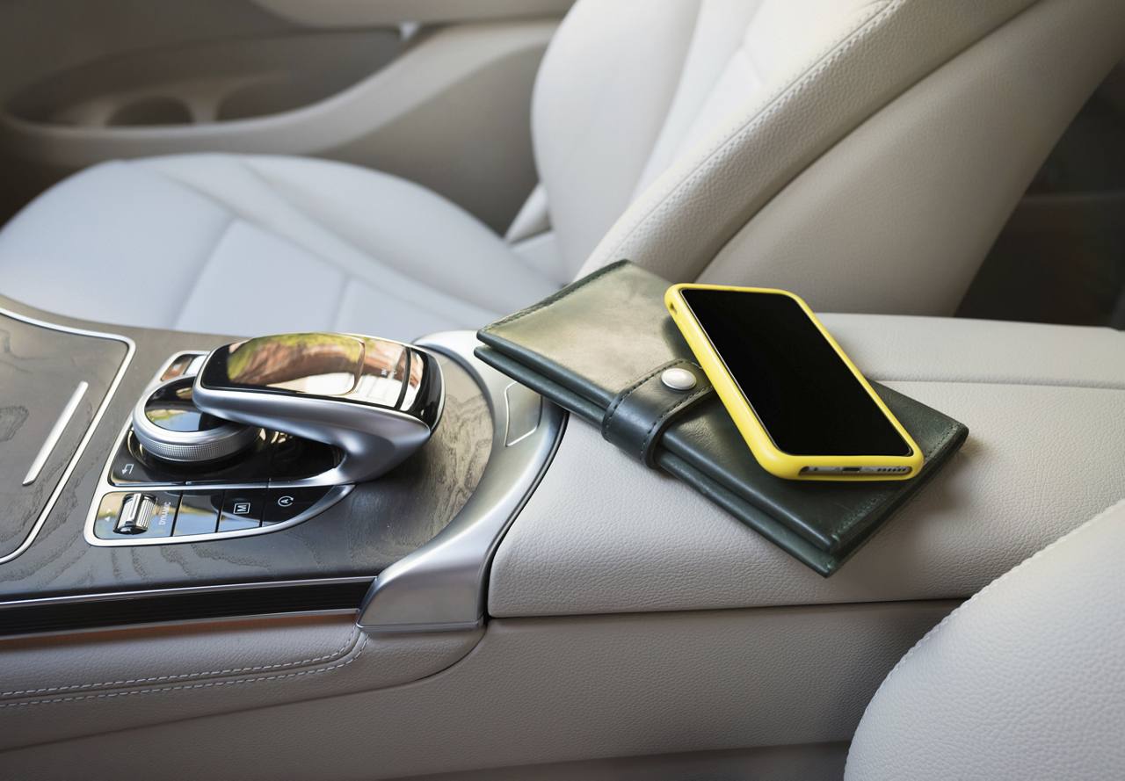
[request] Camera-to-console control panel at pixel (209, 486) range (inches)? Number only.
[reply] 20.6
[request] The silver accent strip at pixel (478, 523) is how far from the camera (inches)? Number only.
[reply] 19.7
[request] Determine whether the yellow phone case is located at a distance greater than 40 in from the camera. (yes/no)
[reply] no
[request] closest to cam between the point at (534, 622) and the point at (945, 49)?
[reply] point at (534, 622)
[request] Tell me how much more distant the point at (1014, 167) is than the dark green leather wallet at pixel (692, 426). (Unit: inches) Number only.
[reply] 5.6
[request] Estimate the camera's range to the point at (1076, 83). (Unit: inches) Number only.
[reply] 25.0
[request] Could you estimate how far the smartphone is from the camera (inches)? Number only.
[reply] 20.5
